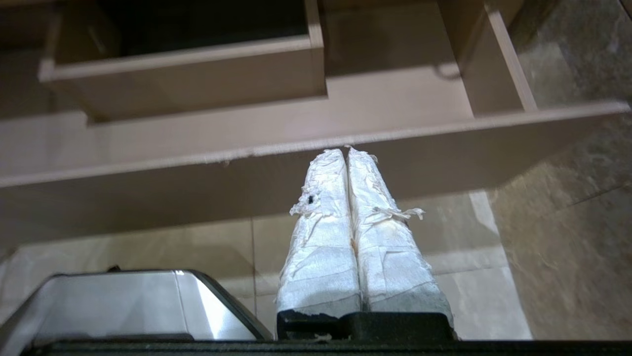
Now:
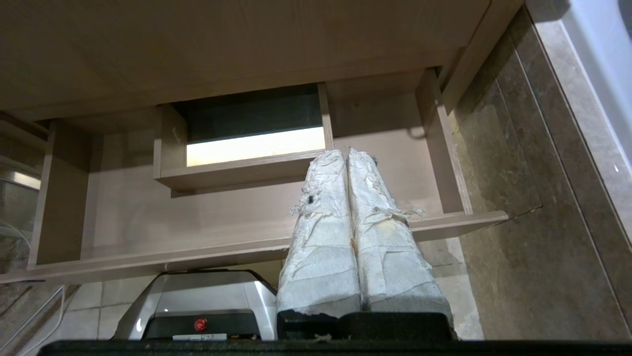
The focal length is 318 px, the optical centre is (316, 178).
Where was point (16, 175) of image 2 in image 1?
out of view
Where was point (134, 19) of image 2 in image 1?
out of view
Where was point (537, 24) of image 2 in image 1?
out of view
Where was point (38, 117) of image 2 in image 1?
out of view
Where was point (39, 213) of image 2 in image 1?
out of view
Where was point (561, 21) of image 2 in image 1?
out of view
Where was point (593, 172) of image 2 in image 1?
out of view
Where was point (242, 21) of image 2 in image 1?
out of view
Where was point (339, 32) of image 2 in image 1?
out of view
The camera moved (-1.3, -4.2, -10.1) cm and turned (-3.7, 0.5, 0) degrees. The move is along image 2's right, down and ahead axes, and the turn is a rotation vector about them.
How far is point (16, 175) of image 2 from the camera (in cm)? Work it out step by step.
In image 1: out of view, so can't triangulate
Depth ≈ 77.8 cm
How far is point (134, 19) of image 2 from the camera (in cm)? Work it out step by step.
In image 1: out of view, so can't triangulate
Depth ≈ 47.7 cm
